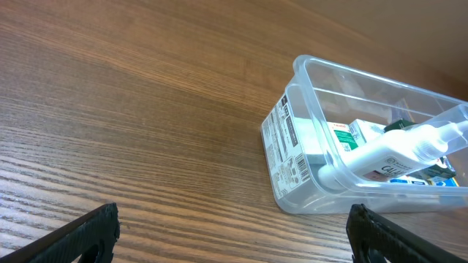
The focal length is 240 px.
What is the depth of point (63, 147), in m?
0.191
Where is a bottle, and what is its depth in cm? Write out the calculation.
Position in the image: (405, 150)
Edges: (403, 130), (418, 169)
Size in pixels = √((418 - 403)² + (169 - 130)²) = 42 px
Actual size ≈ 3.6 cm
Distance from the camera = focal length · actual size / size in pixels = 240 · 3.6 / 42 = 20.6 cm
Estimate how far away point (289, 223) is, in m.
0.231
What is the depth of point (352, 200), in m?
0.213
